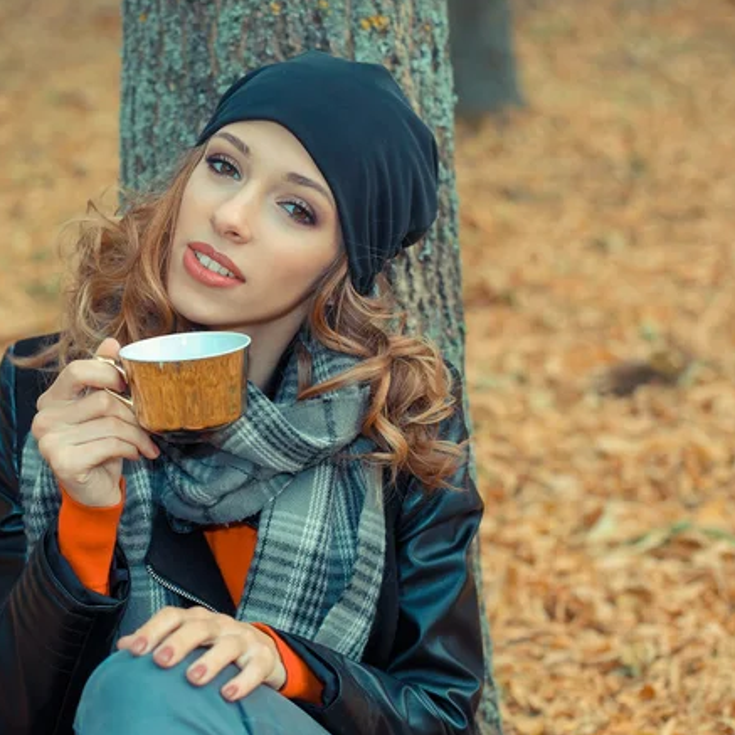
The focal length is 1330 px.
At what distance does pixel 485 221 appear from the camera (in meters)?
7.28

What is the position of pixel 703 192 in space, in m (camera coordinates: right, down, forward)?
(1.91, -0.99, 7.55)

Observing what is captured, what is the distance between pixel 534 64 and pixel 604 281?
3.88 m

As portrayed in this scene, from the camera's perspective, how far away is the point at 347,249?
8.10ft

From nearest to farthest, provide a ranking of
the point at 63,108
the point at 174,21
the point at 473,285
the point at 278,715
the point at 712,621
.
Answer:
1. the point at 278,715
2. the point at 174,21
3. the point at 712,621
4. the point at 473,285
5. the point at 63,108

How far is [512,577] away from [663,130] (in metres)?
4.95

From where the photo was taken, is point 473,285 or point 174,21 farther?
point 473,285

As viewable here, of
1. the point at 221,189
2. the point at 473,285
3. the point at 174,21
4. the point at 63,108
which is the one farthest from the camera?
the point at 63,108

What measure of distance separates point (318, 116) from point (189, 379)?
1.87 feet

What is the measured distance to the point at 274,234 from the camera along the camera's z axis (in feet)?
7.93

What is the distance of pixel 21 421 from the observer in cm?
249

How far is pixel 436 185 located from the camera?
2.54 m

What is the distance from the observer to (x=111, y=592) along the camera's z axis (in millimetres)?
2313

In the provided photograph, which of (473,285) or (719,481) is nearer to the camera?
(719,481)

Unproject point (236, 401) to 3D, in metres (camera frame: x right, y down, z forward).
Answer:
(-0.22, 0.06, 2.23)

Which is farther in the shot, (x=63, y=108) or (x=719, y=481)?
(x=63, y=108)

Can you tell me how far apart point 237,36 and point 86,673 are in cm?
138

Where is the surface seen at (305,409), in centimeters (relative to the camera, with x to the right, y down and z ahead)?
(-11, 8, 241)

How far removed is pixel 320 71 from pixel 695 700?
6.48 ft

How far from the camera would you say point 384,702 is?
7.48 ft

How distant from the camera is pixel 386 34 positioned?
2914 millimetres

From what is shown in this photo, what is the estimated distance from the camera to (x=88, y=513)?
2.22 meters

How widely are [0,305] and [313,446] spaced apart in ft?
15.1
